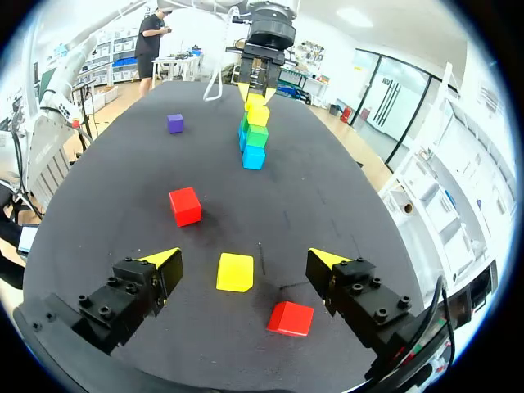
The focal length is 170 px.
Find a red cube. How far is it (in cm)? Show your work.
Pixel: (186, 206)
Edge pixels: (180, 189), (191, 223)
Size in pixels = sqrt((191 - 180)^2 + (223 - 189)^2) = 36 px
Physical size ≈ 4.0 cm
Distance from the camera = focal length * physical size / size in pixels = 170 * 4.0 / 36 = 18.9 cm
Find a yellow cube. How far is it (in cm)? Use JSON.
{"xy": [235, 268], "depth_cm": 14.2}
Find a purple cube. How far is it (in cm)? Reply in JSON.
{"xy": [175, 120], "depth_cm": 30.0}
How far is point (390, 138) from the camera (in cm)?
253.8
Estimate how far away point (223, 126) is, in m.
0.375
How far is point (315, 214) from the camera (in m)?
0.251
